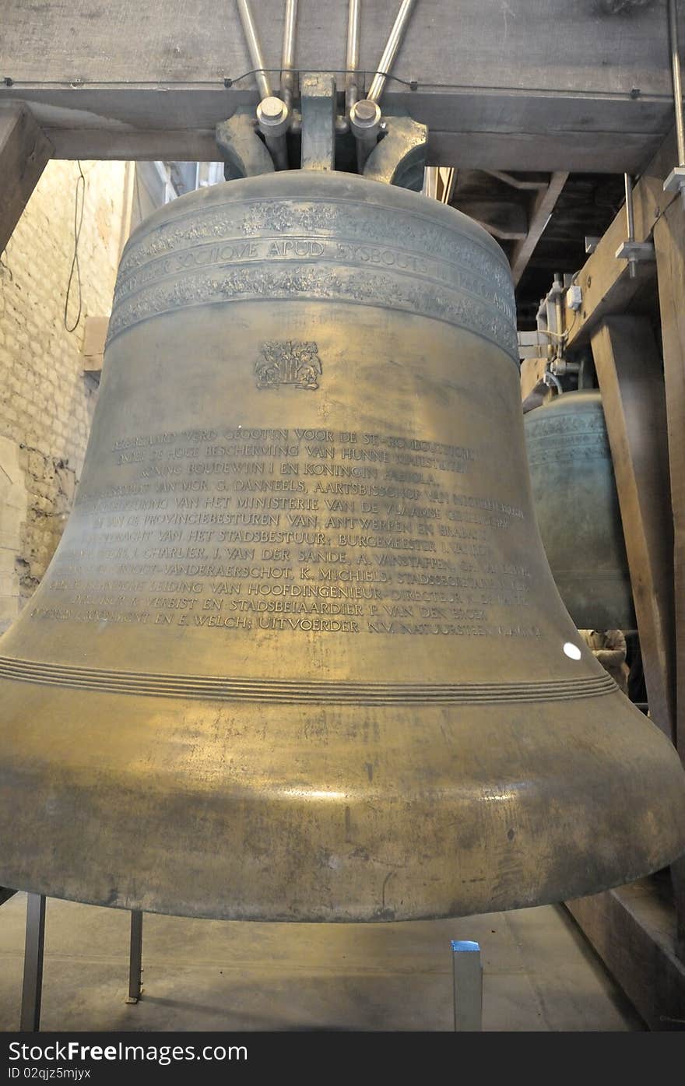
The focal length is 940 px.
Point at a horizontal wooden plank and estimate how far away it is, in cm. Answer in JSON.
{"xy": [437, 145], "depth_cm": 251.3}
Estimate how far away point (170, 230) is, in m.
1.950
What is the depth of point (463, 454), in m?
1.853
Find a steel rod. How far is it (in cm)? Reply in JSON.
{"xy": [33, 962], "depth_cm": 209.5}
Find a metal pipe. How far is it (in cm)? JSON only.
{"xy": [630, 220], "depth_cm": 272.3}
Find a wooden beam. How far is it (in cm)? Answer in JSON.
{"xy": [641, 492], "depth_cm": 295.6}
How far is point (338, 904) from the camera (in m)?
1.407
